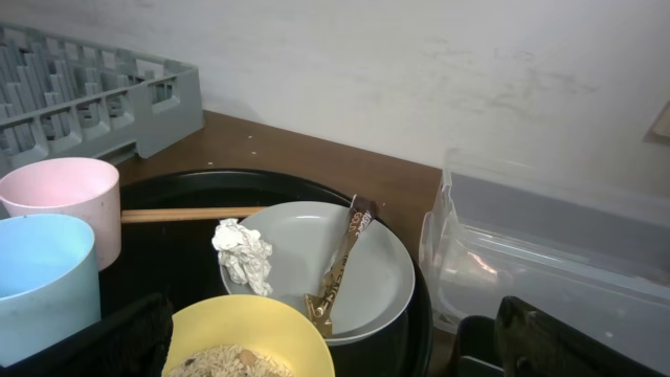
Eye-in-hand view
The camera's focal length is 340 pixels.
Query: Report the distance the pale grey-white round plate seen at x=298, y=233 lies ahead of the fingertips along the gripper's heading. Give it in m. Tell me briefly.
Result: Close to 0.257 metres.
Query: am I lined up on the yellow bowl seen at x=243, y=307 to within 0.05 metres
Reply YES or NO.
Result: NO
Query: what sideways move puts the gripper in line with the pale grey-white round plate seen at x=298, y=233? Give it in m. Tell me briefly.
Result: My estimate is 0.039 metres to the left.
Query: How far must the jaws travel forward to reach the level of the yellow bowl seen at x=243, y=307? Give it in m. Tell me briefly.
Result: Roughly 0.113 metres.
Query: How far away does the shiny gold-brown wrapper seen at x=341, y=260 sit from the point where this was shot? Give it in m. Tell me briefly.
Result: Roughly 0.324 metres from the viewpoint.
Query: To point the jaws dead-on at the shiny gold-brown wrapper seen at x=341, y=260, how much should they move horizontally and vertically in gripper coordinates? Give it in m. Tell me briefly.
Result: Go 0.008 metres to the right and 0.127 metres down.
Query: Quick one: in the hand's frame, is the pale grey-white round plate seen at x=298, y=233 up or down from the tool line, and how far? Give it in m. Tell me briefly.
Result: Go 0.136 metres down.
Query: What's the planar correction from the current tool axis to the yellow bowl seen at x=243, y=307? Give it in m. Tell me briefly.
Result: Shift 0.064 metres to the left and 0.108 metres down.
